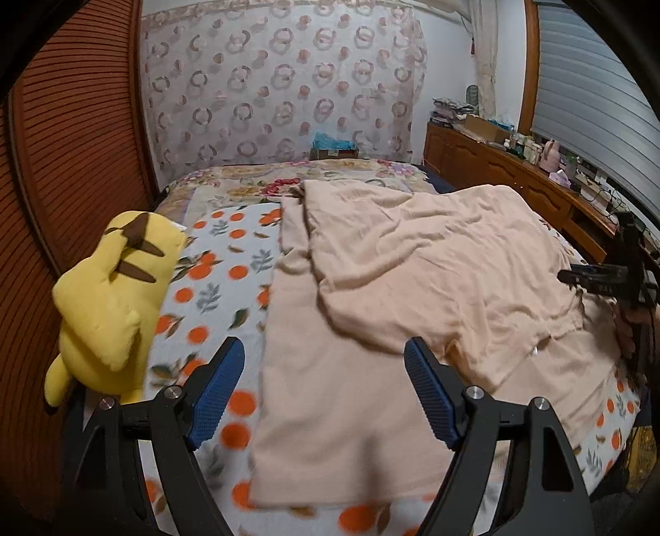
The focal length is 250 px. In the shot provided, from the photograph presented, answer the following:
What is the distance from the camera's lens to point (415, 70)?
1491 millimetres

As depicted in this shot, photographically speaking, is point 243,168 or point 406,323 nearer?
point 406,323

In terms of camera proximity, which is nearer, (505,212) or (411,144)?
(505,212)

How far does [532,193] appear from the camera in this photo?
1050mm

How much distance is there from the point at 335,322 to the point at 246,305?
3.18 inches

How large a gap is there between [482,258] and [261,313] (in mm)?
258

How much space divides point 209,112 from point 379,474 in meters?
2.14

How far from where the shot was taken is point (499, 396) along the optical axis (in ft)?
0.49

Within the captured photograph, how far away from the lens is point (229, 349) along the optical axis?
100mm

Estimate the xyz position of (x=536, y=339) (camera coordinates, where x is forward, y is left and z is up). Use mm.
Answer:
(181, -210, -61)

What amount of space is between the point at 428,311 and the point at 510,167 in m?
1.61

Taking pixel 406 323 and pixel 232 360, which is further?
pixel 406 323

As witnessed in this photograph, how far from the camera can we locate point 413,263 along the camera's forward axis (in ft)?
0.84

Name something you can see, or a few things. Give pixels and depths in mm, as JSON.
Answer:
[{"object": "bed", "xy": [215, 289], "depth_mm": 231}, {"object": "yellow plush toy", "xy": [111, 297], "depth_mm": 299}, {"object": "peach garment", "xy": [371, 371], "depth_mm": 168}]

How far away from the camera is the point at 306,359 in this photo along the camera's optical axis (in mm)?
178

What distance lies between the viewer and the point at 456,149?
1.63m

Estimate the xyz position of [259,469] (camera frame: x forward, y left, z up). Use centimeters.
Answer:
(12.1, 4.0, -11.8)

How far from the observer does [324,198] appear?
0.30 metres
